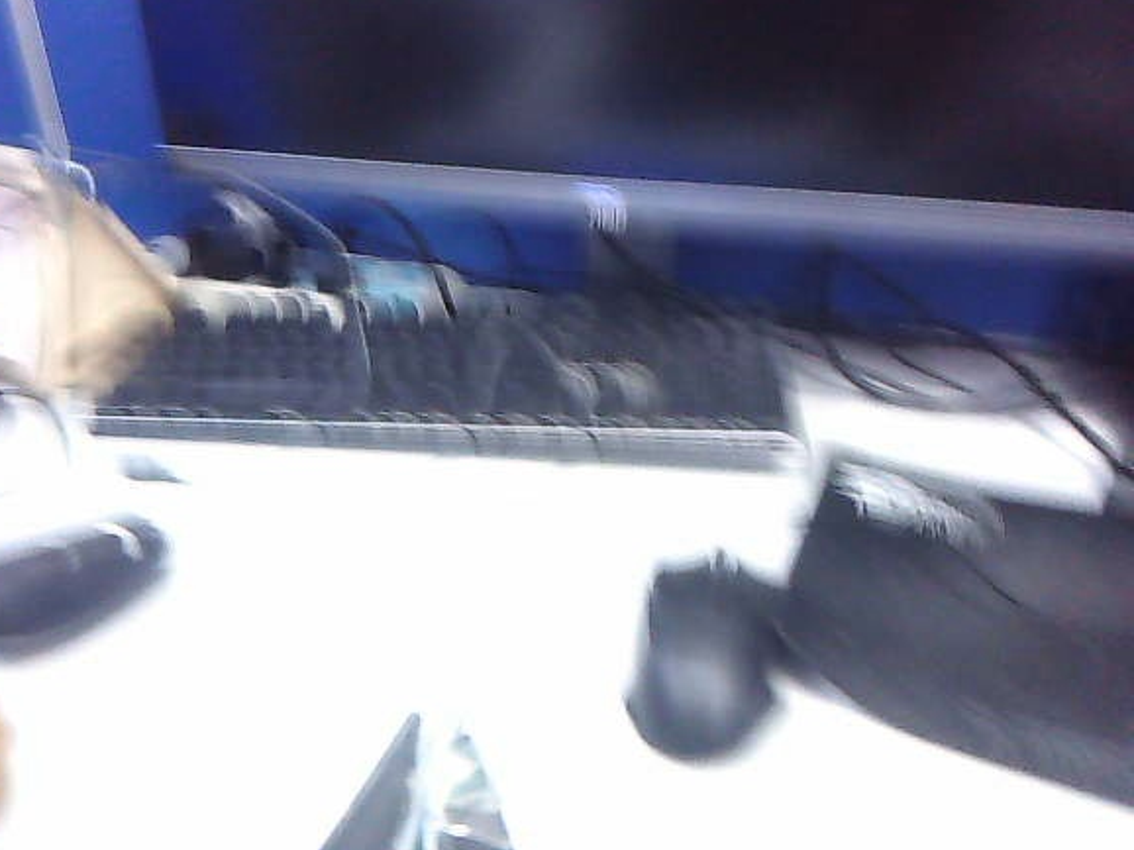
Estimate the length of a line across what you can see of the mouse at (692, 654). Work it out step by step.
Actual size: about 5.1 cm
Endpoints: (641, 644), (768, 670)
Size in pixels = sqrt((768 - 641)^2 + (670 - 644)^2) = 130 px
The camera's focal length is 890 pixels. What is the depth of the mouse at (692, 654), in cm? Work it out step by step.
Depth = focal length * actual size / size in pixels = 890 * 5.1 / 130 = 34.9 cm
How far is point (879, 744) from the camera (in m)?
0.352
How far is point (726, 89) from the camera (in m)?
0.481
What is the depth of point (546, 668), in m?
0.389
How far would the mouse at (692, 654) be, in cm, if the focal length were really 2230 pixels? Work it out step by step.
Depth = focal length * actual size / size in pixels = 2230 * 5.1 / 130 = 87.5 cm
